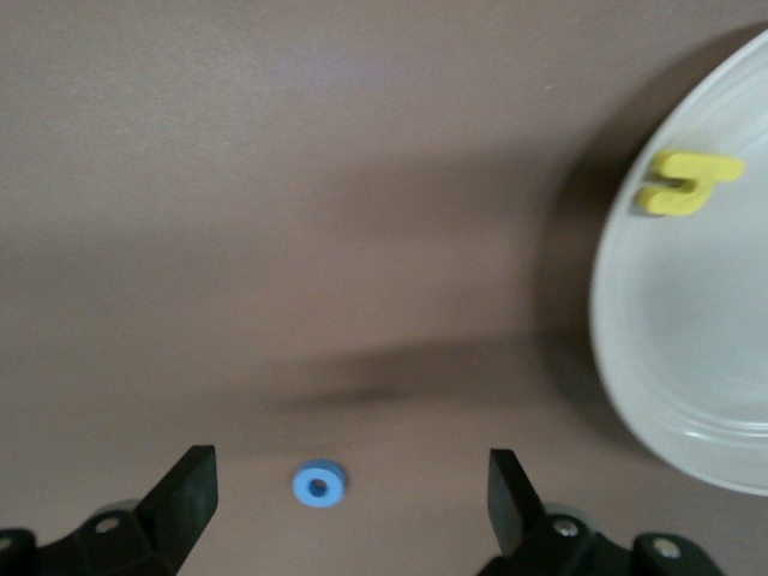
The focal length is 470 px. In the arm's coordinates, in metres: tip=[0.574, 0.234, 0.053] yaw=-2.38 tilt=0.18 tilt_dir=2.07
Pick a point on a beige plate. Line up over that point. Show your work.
Beige plate: at (696, 361)
Spot straight below the gripper: (368, 381)
Gap right in the image ≈ 0.145 m
Gap up in the image ≈ 0.013 m
Image right, in the arm's axes = (cos(yaw), sin(yaw)) = (cos(-2.38), sin(-2.38)) = (-0.724, -0.690)
Image up, in the arm's axes = (-sin(yaw), cos(yaw)) = (0.690, -0.724)
Move = gap right × image right + gap up × image up = 0.145 × (-0.724, -0.690) + 0.013 × (0.690, -0.724) = (-0.096, -0.109) m
New position = tip + move = (0.574, 0.234) + (-0.096, -0.109) = (0.478, 0.125) m
Length of the move = √((-0.096)² + (-0.109)²) = 0.145 m
Already lined up (within 0.02 m)? 0.145 ≥ 0.02, so no
